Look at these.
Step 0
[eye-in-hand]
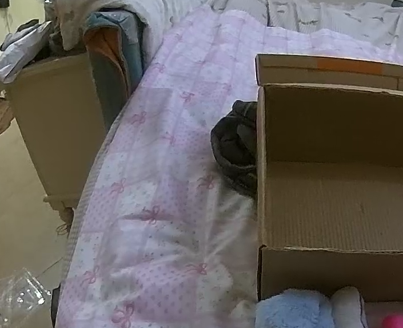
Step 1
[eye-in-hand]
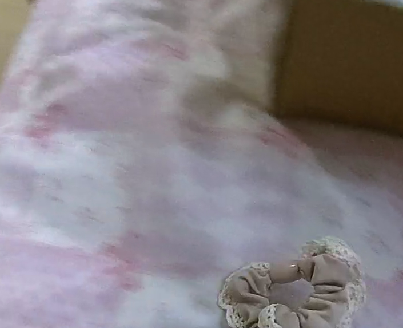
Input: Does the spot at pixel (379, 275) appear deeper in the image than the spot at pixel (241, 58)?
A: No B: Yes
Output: A
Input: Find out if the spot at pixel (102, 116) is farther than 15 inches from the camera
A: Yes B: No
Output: B
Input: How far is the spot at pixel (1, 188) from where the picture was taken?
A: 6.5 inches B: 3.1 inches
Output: A
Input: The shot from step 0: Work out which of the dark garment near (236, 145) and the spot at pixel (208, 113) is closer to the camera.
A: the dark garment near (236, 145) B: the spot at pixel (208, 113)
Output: A
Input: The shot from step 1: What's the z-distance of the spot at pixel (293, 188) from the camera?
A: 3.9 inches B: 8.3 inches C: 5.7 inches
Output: C
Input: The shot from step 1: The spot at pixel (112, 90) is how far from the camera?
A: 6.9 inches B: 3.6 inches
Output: A
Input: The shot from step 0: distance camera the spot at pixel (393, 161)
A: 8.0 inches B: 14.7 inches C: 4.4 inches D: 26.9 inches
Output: B
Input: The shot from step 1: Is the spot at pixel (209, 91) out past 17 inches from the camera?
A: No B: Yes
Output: A
